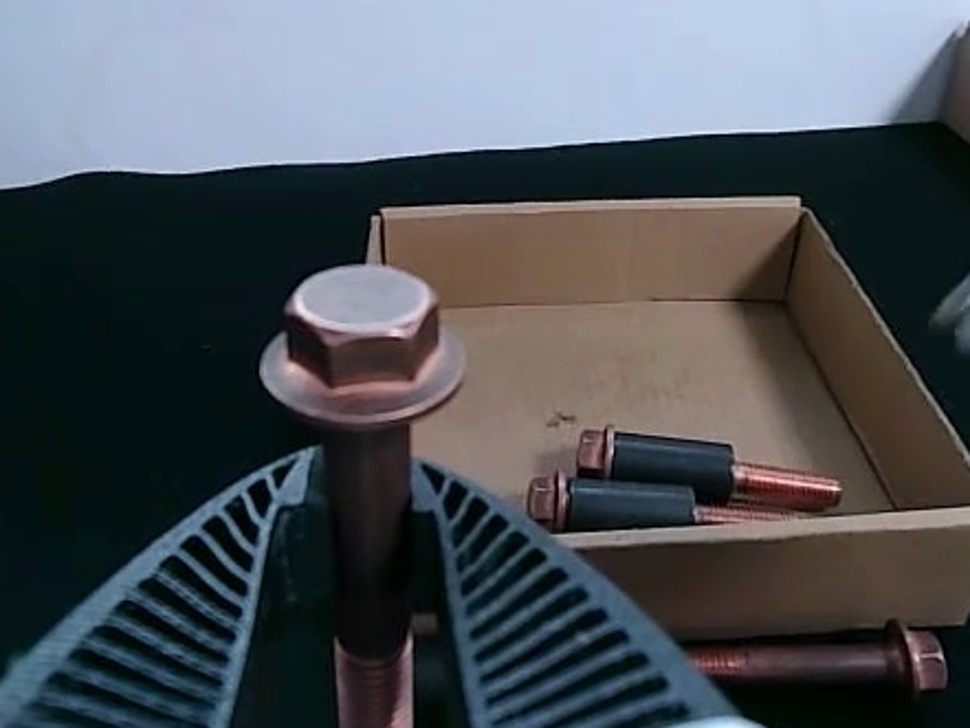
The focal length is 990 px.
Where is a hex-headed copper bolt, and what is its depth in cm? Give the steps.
Location: (616, 456)
Edge pixels: (580, 446), (839, 498)
Apparent span = √((839 - 580)² + (498 - 446)²) = 264 px
Real span ≈ 7.9 cm
Depth = focal length · real span / apparent span = 990 · 7.9 / 264 = 29.6 cm
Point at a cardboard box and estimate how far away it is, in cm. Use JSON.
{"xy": [597, 309], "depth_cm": 40.5}
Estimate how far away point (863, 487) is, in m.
0.303
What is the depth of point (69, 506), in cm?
33.2
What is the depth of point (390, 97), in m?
0.528
